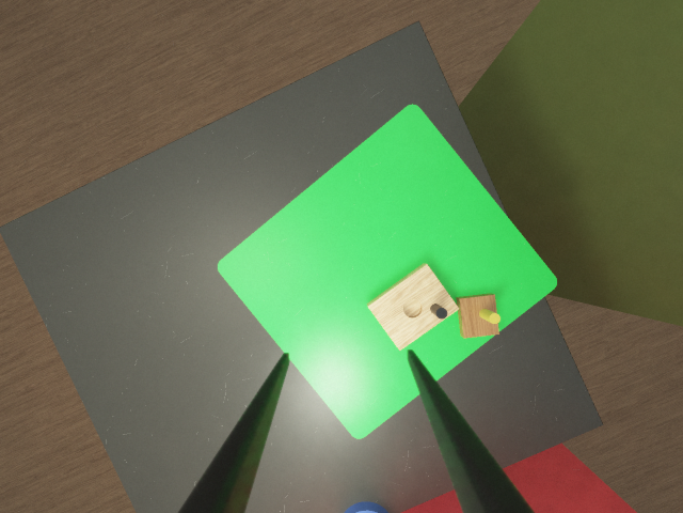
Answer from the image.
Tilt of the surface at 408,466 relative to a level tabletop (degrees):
0
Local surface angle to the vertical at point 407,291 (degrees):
90
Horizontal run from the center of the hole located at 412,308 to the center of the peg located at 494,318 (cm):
11
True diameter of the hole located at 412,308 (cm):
3
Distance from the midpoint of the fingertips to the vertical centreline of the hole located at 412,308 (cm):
11
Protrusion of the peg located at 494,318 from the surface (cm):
3
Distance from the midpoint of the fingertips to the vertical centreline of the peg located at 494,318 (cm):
22
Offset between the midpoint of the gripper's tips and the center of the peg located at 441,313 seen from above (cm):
14
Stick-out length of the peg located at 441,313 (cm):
3
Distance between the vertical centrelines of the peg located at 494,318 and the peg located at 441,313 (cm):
8
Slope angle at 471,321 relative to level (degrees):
0
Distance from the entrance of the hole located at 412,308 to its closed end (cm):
1
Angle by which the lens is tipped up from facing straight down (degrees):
2
